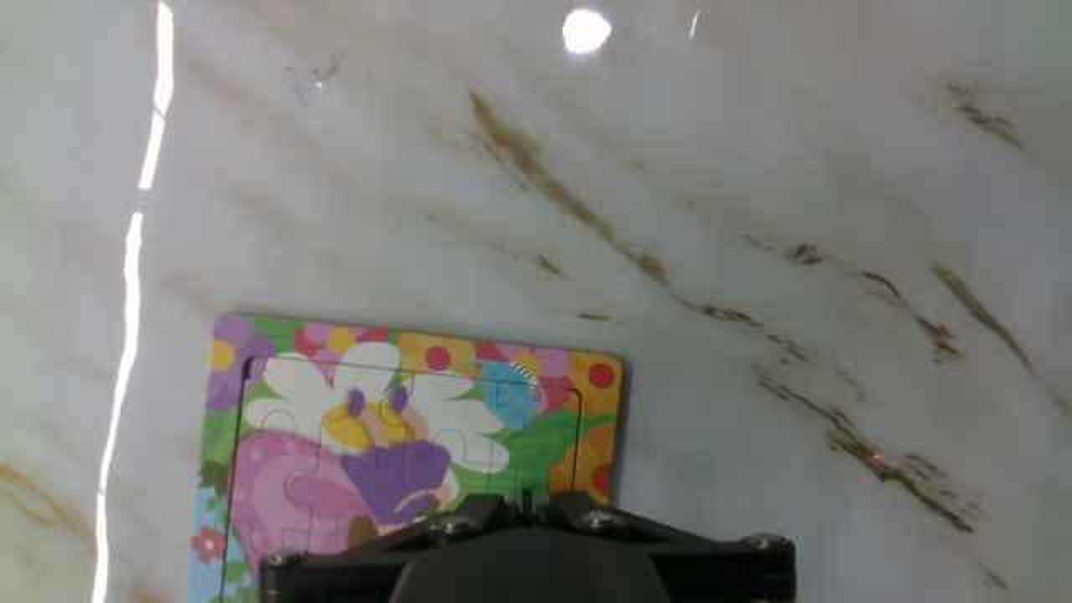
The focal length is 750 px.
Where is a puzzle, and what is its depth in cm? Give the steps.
Position in the image: (374, 421)
Endpoints: (201, 457), (606, 497)
Size in the image = sqrt((606 - 201)**2 + (497 - 457)**2) = 407 px
Real size ~ 14.7 cm
Distance from the camera = focal length * real size / size in the image = 750 * 14.7 / 407 = 27.1 cm
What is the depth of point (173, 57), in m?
0.280
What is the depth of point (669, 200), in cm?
26.9
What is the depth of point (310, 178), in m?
0.277
